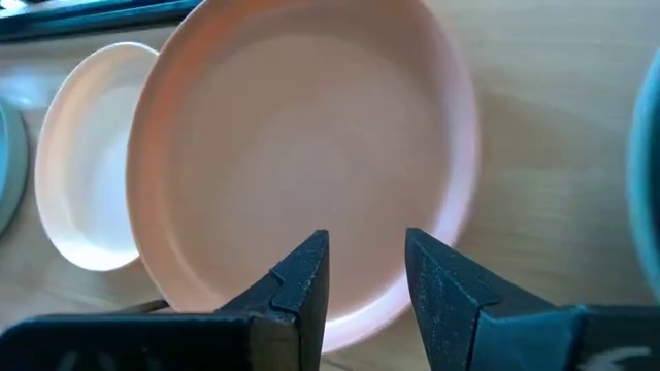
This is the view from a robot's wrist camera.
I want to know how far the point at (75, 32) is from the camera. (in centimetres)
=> About 33.6cm
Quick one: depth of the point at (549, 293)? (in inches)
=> About 5.0in
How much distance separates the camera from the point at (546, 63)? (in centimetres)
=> About 13.6cm
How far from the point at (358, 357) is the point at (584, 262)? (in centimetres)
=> About 13.4cm
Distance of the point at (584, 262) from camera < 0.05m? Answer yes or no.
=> No
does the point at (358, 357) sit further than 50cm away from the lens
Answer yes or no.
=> No
